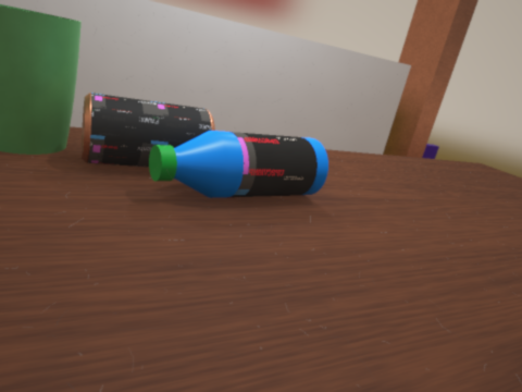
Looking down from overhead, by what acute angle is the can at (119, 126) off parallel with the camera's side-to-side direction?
24°
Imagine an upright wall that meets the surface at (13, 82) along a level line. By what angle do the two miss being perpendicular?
86°
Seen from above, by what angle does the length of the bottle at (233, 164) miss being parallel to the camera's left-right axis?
33°
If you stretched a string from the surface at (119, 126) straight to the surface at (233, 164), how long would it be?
11.3 cm
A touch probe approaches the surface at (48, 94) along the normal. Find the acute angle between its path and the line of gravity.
86°
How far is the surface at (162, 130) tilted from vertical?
23°
